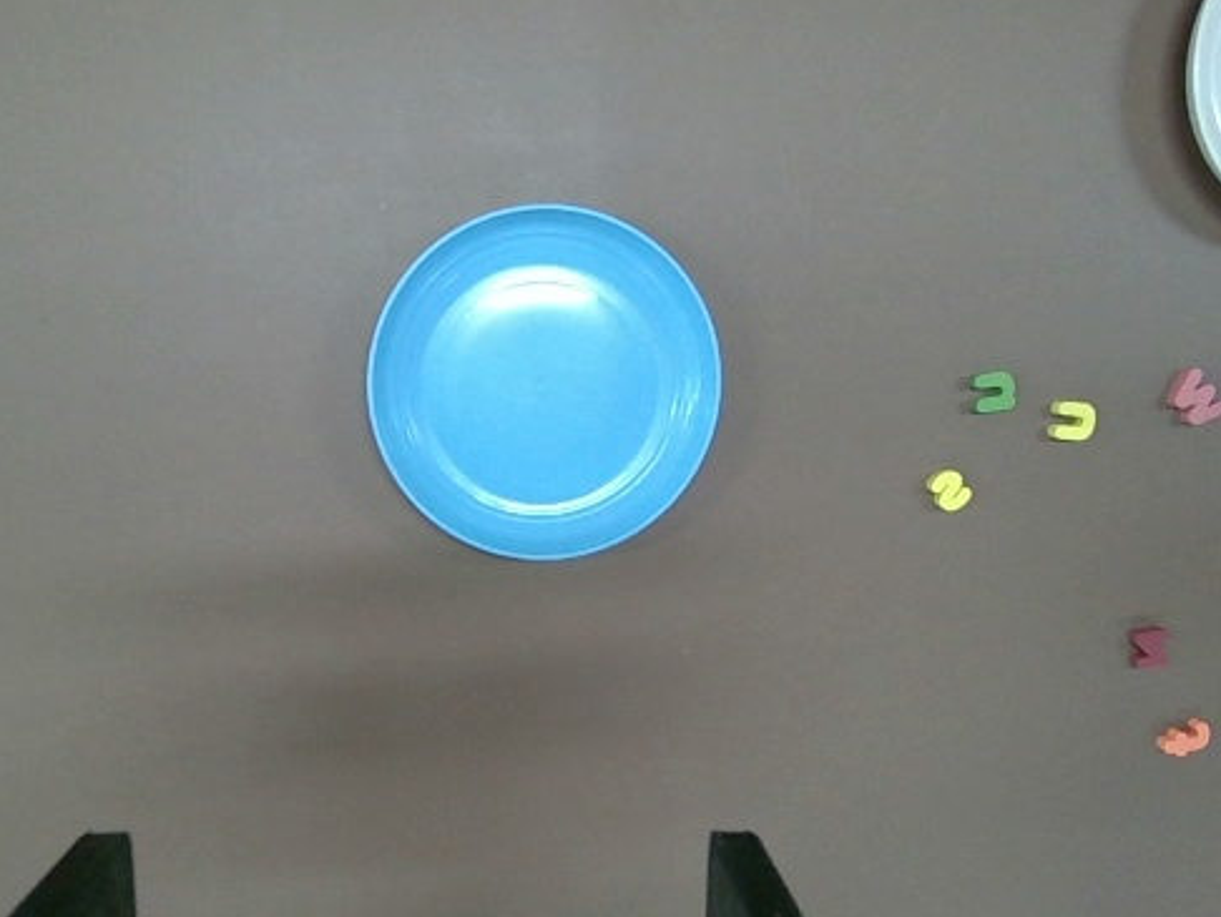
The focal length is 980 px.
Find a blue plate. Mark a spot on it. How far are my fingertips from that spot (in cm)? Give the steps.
Where the fingertips would meet: pixel (424, 853), depth ≈ 16.4 cm
Blue plate: pixel (546, 383), depth ≈ 56.1 cm
Ahead = object depth - fingertip depth = 56.1 - 16.4 = 39.7 cm
Right of the fingertips ≈ 4.5 cm
Down from the fingertips ≈ -12.1 cm
Straight-line distance = √(ahead² + right² + down²) = √(39.7² + 4.5² + (-12.1)²) = 41.7 cm
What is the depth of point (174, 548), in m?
0.568
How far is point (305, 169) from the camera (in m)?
0.541
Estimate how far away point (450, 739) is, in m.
0.595
